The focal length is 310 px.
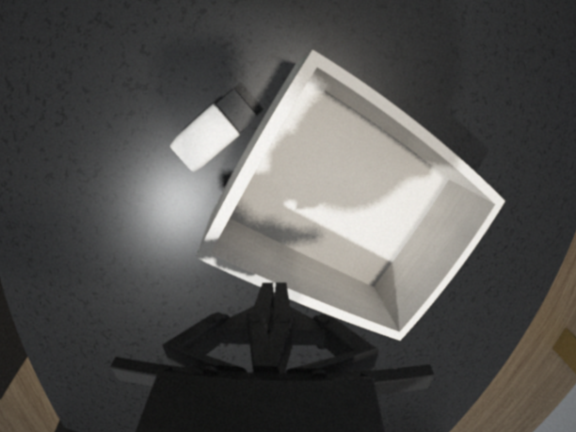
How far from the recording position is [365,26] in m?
0.161

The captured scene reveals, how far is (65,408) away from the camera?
0.882ft

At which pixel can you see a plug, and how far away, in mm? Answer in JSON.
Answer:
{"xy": [213, 130], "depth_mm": 165}

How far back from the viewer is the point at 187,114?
0.564 feet

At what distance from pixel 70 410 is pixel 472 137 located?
0.510m

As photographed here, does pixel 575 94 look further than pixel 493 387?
No

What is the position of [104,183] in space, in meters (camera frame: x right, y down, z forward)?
(-0.121, -0.021, 0.181)

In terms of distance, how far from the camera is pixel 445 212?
0.190 meters

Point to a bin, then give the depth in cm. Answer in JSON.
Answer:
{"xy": [347, 204], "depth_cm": 20.0}

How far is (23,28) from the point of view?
13.2 centimetres

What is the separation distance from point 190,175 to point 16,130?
0.462 feet

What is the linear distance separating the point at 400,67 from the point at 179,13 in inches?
5.45

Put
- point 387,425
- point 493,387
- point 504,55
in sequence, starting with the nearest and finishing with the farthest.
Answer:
point 504,55
point 387,425
point 493,387

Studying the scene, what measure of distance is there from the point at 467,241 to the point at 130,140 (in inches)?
8.34

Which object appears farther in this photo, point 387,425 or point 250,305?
point 387,425

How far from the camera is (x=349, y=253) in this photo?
0.700 ft

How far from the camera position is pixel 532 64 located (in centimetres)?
17.5

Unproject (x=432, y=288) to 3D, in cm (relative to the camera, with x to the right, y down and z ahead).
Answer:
(8.7, 4.4, 17.2)

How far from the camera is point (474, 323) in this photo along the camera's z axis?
26.5cm
